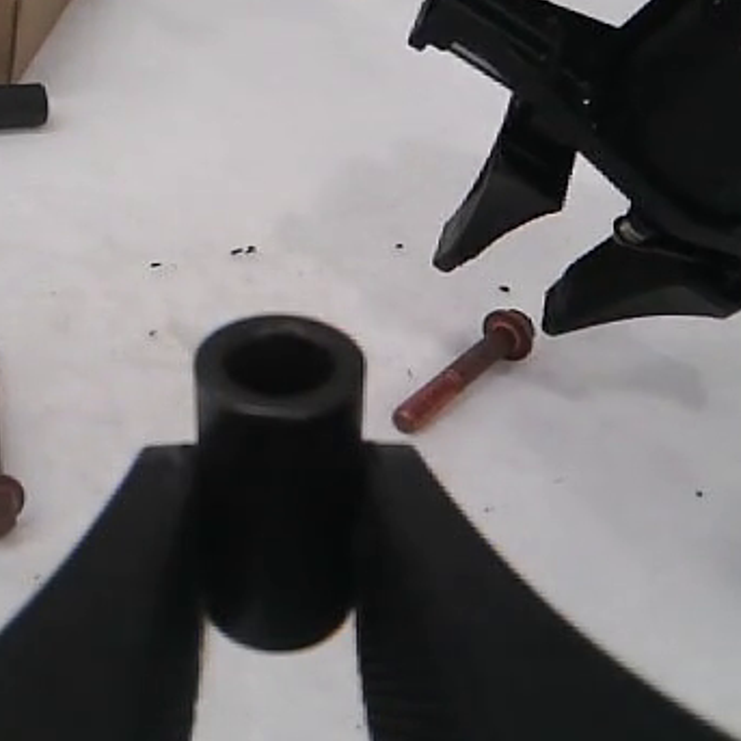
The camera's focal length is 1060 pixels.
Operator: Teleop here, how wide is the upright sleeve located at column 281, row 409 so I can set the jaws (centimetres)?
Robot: Just about 1.7cm.
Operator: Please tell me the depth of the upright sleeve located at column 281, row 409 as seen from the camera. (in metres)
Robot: That's 0.102m.
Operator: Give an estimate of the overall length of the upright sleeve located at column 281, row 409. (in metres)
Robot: Best guess, 0.035m.
